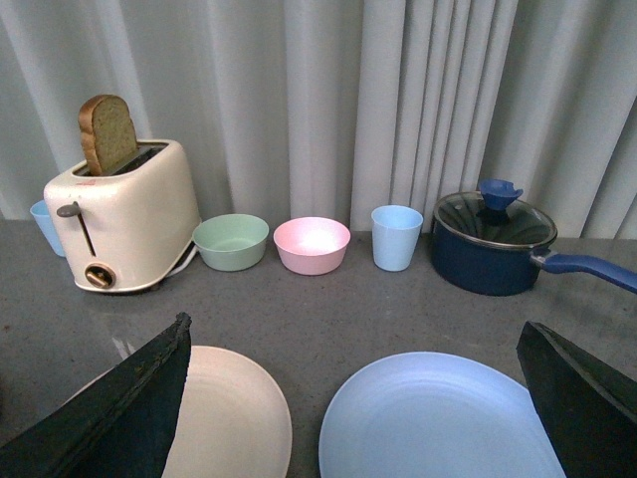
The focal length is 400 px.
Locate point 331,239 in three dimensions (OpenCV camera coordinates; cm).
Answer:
(2.1, -0.7, 64.6)

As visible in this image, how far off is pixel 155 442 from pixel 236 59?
58.3 centimetres

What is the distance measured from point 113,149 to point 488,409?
1.810ft

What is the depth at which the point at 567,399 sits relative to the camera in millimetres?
82

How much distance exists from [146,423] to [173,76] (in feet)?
2.111

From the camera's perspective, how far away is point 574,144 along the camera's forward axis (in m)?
0.640

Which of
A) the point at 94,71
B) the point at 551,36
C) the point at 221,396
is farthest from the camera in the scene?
the point at 94,71

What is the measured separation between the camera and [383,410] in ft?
1.275

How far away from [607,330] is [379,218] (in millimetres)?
336

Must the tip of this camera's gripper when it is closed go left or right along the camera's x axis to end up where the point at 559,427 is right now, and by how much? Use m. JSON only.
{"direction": "right", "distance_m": 0.044}

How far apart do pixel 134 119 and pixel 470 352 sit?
591 mm

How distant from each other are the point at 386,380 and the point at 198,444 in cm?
19.1

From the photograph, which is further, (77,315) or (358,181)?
(358,181)

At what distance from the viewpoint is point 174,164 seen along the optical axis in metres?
0.589

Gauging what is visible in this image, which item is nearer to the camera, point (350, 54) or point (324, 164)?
point (350, 54)

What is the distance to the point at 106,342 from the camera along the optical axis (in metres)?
0.477

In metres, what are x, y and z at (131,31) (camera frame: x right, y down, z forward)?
(-0.262, -0.298, 0.550)

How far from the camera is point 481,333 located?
0.493m

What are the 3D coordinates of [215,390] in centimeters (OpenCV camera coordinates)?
(-10.5, 15.0, 40.3)

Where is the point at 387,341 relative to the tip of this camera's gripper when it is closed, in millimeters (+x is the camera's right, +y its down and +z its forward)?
(76, 96, 381)

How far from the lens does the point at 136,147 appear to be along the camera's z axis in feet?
1.948

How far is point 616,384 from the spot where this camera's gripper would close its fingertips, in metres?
0.055

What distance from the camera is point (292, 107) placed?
60.7 cm

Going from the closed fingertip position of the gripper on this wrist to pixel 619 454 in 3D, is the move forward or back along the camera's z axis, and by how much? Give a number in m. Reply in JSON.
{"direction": "back", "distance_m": 0.030}

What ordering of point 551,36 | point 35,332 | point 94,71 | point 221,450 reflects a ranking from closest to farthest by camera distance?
point 221,450, point 35,332, point 551,36, point 94,71

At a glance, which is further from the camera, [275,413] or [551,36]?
[551,36]

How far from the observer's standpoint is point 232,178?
0.671m
